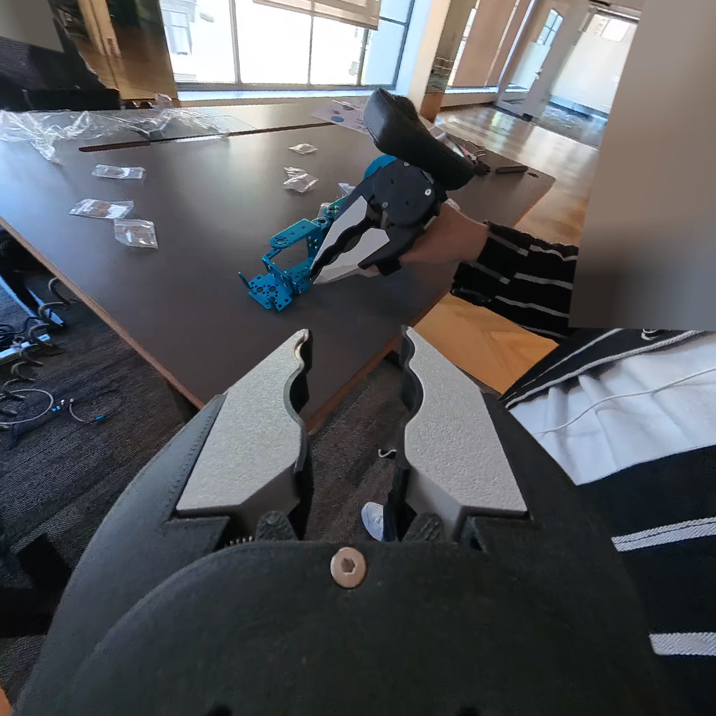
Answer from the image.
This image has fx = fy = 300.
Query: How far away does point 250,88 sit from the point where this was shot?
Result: 3671 mm
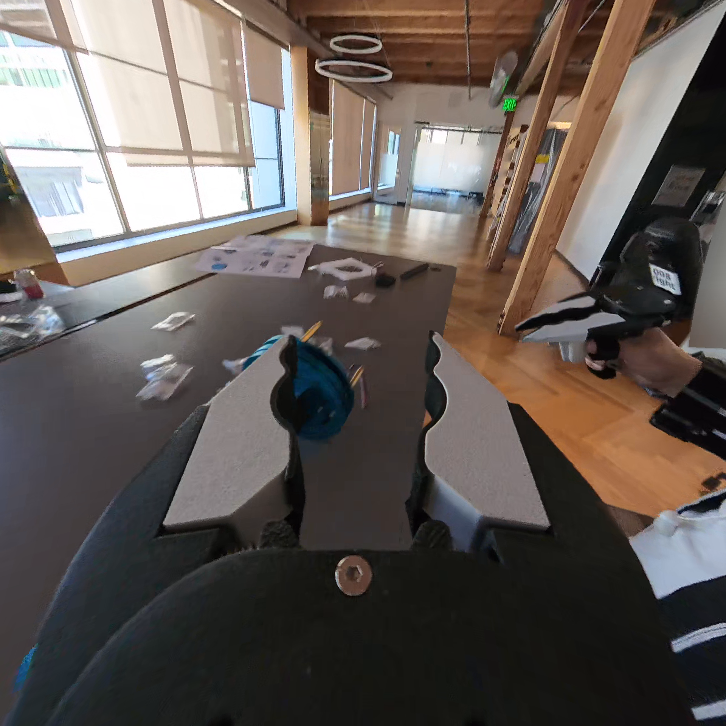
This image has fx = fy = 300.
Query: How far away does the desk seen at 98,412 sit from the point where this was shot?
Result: 361 mm
